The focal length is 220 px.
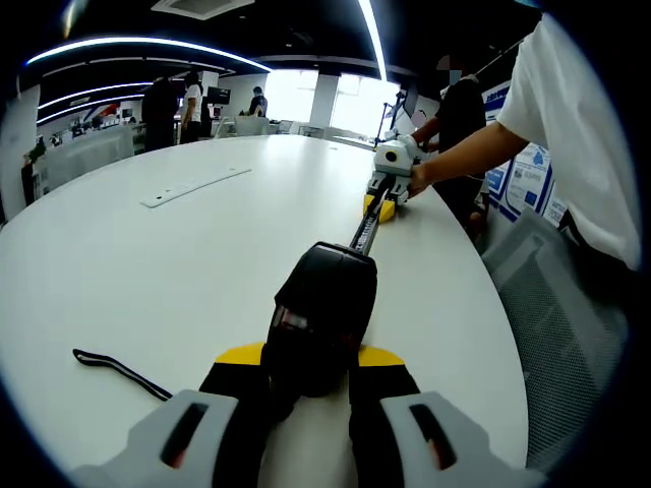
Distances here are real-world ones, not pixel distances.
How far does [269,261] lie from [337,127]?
6016 mm

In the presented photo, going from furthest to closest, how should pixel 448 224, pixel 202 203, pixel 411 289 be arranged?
pixel 448 224 → pixel 202 203 → pixel 411 289

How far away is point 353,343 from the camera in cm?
8.8

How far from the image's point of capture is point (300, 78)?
15.896 feet

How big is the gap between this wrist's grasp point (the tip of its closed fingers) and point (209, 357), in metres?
0.08

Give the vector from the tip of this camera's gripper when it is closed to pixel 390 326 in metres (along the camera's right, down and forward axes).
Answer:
(0.062, 0.013, 0.062)

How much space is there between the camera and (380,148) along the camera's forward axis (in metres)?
0.37

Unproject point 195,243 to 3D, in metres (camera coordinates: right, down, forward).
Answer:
(-0.143, -0.006, 0.222)

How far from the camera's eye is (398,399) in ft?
0.20

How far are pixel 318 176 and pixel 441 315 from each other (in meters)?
0.47

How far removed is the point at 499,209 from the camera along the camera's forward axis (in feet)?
5.51

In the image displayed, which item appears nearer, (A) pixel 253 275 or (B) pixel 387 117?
(A) pixel 253 275

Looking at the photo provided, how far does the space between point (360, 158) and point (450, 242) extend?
0.87m

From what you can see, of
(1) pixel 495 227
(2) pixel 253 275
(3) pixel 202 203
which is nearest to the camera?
(2) pixel 253 275

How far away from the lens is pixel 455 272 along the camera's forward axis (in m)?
0.28

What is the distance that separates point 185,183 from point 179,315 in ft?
1.12

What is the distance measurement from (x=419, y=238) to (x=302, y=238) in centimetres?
21.6

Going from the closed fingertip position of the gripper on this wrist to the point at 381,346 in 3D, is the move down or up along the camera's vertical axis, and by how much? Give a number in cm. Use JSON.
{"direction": "down", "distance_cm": 2.2}

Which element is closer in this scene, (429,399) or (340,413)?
(429,399)

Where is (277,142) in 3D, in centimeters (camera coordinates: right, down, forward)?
(-21.7, -56.5, 103.1)

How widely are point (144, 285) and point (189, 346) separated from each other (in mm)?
85

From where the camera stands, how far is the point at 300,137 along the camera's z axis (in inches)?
58.65

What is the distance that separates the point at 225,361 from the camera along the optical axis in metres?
0.09

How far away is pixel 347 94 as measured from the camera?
4.72 m

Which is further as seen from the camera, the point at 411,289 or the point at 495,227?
the point at 495,227

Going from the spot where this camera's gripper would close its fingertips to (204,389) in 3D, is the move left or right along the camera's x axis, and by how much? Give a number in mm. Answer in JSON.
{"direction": "left", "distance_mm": 49}

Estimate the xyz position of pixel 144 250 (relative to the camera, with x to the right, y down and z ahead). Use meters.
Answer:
(-0.201, 0.002, 0.190)
